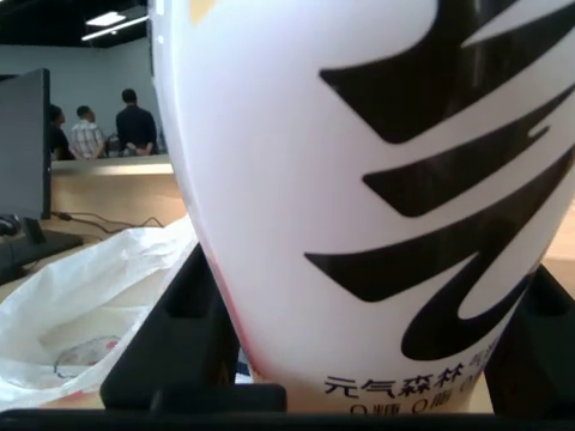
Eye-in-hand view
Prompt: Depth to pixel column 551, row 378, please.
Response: 2.5 inches.

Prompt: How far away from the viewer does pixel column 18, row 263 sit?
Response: 33.0 inches.

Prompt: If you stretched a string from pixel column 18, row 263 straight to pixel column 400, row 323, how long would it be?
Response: 37.9 inches.

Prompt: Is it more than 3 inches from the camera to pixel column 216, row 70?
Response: No.

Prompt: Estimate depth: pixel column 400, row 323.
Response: 2.5 inches.

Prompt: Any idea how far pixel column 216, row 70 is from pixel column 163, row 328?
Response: 2.1 inches.

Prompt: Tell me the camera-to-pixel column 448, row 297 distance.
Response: 2.4 inches.

